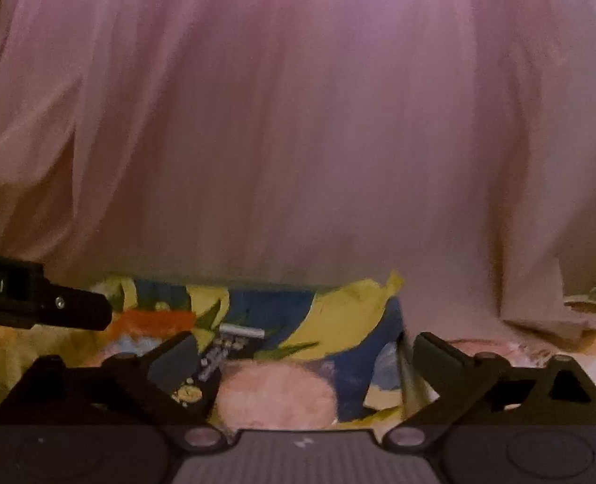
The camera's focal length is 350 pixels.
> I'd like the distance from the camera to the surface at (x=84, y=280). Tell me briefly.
The surface at (x=84, y=280) sits 16.4 inches from the camera.
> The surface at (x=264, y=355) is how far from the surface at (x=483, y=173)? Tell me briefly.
The straight-line distance between the surface at (x=483, y=173) and the surface at (x=264, y=355) is 15.3 inches.
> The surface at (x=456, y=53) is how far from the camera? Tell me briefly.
The range from the camera to the surface at (x=456, y=53) is 14.5 inches.
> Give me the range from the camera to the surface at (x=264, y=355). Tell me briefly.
The surface at (x=264, y=355) is at a depth of 11.5 inches.
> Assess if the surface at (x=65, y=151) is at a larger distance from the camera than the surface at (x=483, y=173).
no
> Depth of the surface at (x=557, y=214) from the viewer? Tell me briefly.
From the lens, the surface at (x=557, y=214) is about 15.5 inches away.
